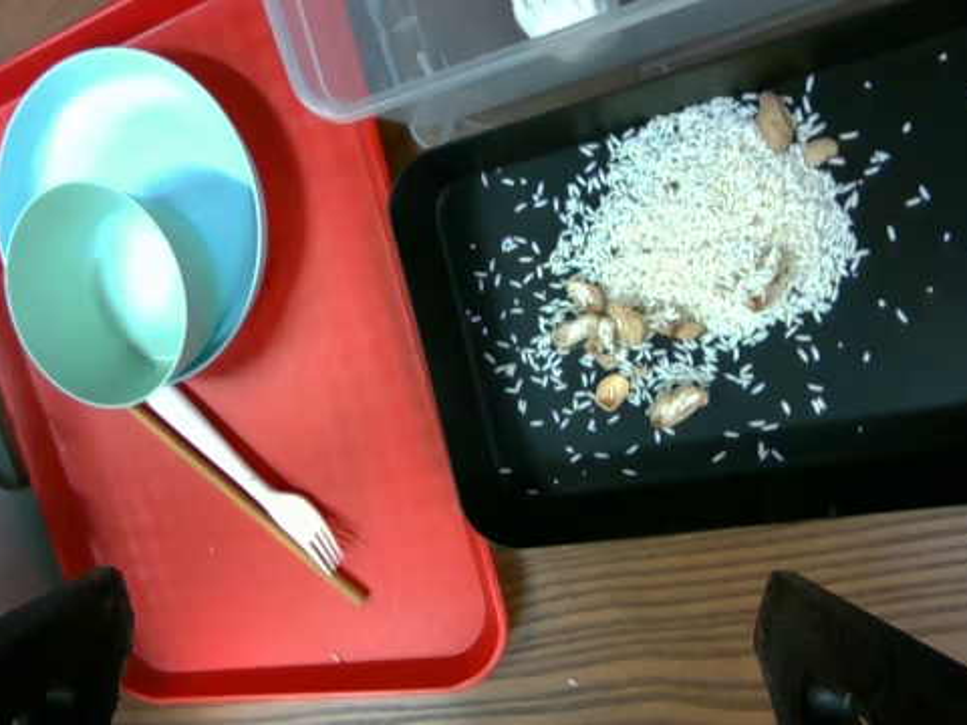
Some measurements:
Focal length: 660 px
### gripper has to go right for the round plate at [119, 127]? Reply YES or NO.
NO

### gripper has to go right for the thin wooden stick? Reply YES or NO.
NO

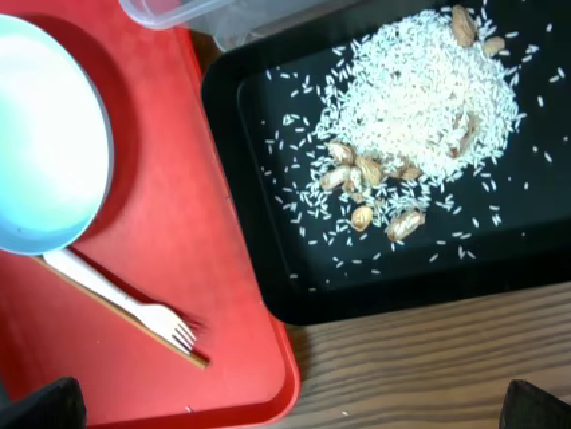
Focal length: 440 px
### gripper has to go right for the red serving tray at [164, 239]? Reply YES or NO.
NO

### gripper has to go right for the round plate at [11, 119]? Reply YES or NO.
NO

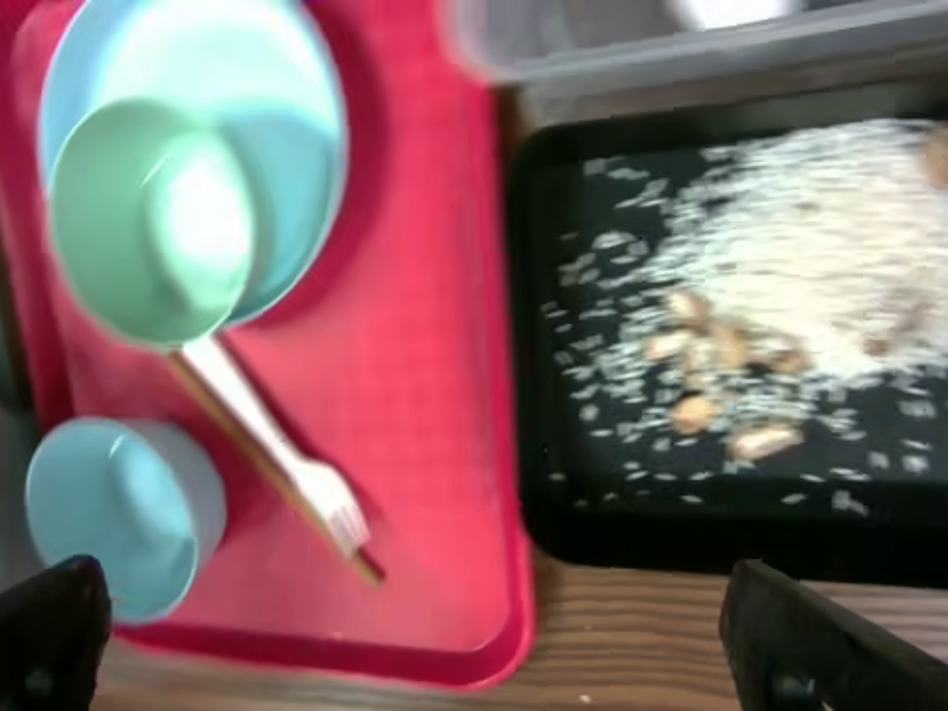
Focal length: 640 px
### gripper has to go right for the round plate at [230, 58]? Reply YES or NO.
NO

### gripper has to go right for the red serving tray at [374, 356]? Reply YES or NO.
NO

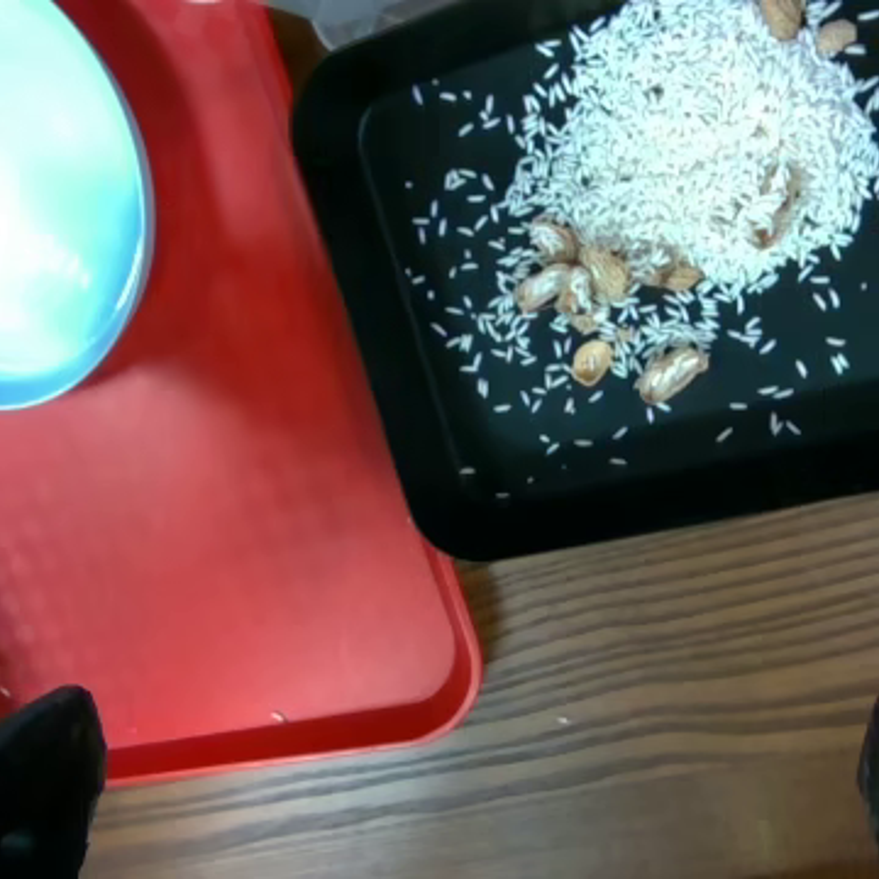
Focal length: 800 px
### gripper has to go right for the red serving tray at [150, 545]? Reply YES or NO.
NO

